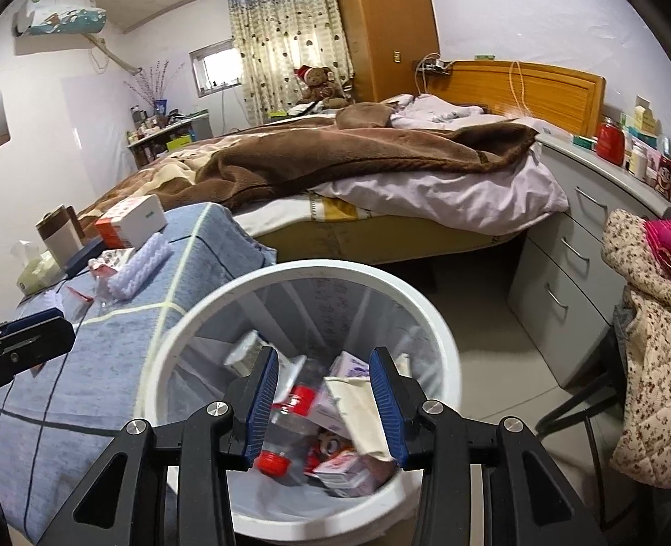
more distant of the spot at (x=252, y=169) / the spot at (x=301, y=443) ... The spot at (x=252, y=169).
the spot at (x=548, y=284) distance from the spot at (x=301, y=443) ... 72.7 centimeters.
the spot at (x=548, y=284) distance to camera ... 60.1 centimeters.
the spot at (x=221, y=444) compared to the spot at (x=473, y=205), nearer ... The spot at (x=221, y=444).
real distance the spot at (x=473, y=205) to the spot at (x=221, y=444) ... 65.2 centimeters.
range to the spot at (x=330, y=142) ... 62.4 centimeters.
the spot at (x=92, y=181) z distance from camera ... 142.7 centimeters.
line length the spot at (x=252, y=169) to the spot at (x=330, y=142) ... 22.8 centimeters.
